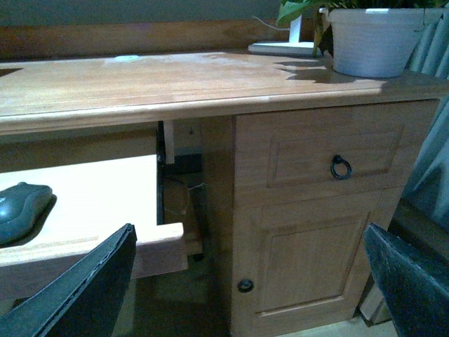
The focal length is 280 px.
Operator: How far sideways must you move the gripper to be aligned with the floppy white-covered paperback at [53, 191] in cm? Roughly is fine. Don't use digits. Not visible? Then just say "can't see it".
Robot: can't see it
Operator: In order to align with the mouse at [21, 206], should the arm translate left or right? Not visible? Then just say "can't see it".
Robot: left
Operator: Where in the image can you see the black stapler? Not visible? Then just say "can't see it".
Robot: can't see it
